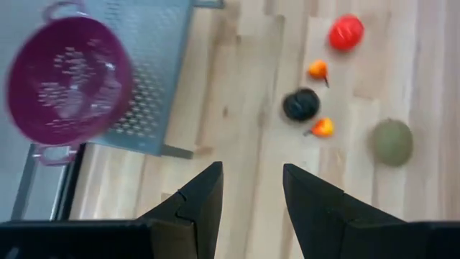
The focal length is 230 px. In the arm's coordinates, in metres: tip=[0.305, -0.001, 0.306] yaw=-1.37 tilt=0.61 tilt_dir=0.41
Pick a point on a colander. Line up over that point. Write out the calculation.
Colander: at (70, 83)
Spot straight below the gripper: (264, 185)
Offset right in the picture ≈ -0.238 m
Offset up in the picture ≈ 0.124 m
Picture right, in the arm's axes = (cos(yaw), sin(yaw)) = (cos(-1.37), sin(-1.37)) = (0.199, -0.980)
Picture up, in the arm's axes = (-sin(yaw), cos(yaw)) = (0.980, 0.199)
Move = offset right × picture right + offset up × picture up = -0.238 × (0.199, -0.980) + 0.124 × (0.980, 0.199) = (0.074, 0.258) m
New position = tip + move = (0.305, -0.001) + (0.074, 0.258) = (0.379, 0.257) m
Distance to move = √(0.074² + 0.258²) = 0.268 m
Lined up before moving (within 0.02 m)? 0.268 ≥ 0.02, so no
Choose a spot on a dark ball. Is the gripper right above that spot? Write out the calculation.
Dark ball: at (300, 103)
Spot straight below the gripper: (264, 185)
Offset right in the picture ≈ 0.060 m
Offset up in the picture ≈ 0.119 m
Picture right, in the arm's axes = (cos(yaw), sin(yaw)) = (cos(-1.37), sin(-1.37)) = (0.199, -0.980)
Picture up, in the arm's axes = (-sin(yaw), cos(yaw)) = (0.980, 0.199)
Move = offset right × picture right + offset up × picture up = 0.060 × (0.199, -0.980) + 0.119 × (0.980, 0.199) = (0.129, -0.035) m
New position = tip + move = (0.305, -0.001) + (0.129, -0.035) = (0.434, -0.036) m
Distance to move = √(0.129² + (-0.035)²) = 0.134 m
Lined up (within 0.02 m)? 0.134 ≥ 0.02, so no
